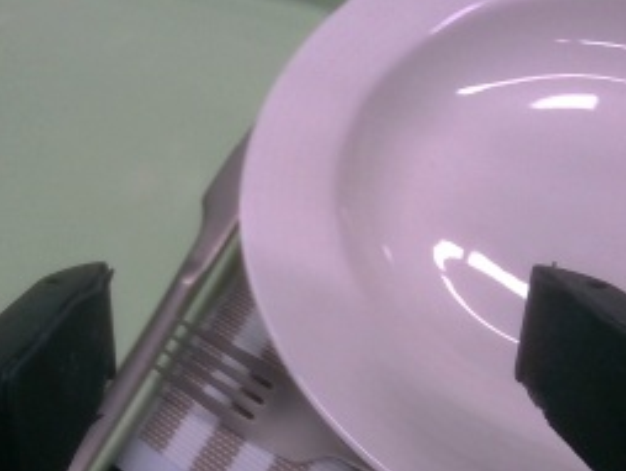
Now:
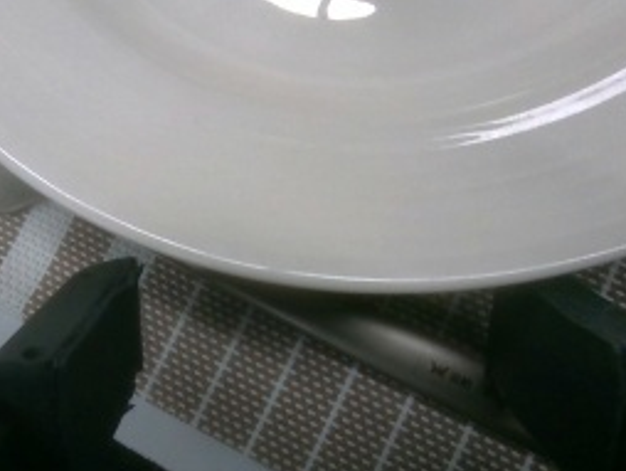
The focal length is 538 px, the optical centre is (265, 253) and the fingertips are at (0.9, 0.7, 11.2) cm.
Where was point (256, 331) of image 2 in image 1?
out of view
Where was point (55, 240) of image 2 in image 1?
out of view
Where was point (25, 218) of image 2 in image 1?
[310, 468]
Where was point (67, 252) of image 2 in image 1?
out of view
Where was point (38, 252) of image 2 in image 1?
out of view
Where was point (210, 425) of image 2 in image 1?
out of view
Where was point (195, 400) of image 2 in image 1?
out of view
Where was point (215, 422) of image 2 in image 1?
out of view
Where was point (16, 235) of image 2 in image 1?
out of view
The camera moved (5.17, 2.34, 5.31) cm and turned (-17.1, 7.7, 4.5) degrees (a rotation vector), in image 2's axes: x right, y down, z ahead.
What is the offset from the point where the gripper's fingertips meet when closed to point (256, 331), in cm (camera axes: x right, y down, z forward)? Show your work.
Match in image 1: out of view, so can't triangulate
Depth ≈ 11.8 cm
Right of the camera = (x - centre x) × depth / focal length = (256 - 265) × 11.8 / 538 = -0.2 cm
Down from the camera = (y - centre y) × depth / focal length = (331 - 253) × 11.8 / 538 = 1.7 cm
Offset = (right, down, depth) - fingertips = (-0.2, 1.7, 11.8) - (0.9, 0.7, 11.2) = (-1.1, 1.0, 0.6) cm
Would closing now pinch that exact spot? maybe
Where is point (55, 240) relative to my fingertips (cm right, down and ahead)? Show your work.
Match in image 1: out of view, so can't triangulate
Depth ≈ 12.7 cm
Right of the camera = (x - centre x) × depth / focal length = (55 - 265) × 12.7 / 538 = -5.0 cm
Down from the camera = (y - centre y) × depth / focal length = (240 - 253) × 12.7 / 538 = -0.3 cm
Offset = (right, down, depth) - fingertips = (-5.0, -0.3, 12.7) - (0.9, 0.7, 11.2) = (-5.9, -1.0, 1.5) cm
Would closing now pinch that exact spot? no
